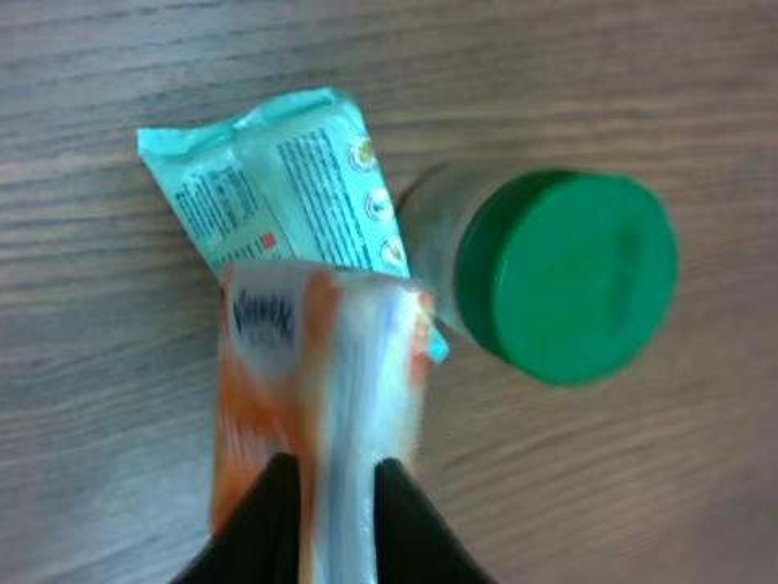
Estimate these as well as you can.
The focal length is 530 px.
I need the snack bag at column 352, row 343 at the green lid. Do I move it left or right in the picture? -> right
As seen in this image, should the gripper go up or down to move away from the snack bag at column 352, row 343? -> down
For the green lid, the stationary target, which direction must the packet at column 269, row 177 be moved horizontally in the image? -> right
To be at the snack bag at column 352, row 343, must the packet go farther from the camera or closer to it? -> closer
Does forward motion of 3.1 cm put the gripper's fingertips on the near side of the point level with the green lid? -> Yes.
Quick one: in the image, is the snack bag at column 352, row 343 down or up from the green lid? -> down
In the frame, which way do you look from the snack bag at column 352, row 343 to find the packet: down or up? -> up
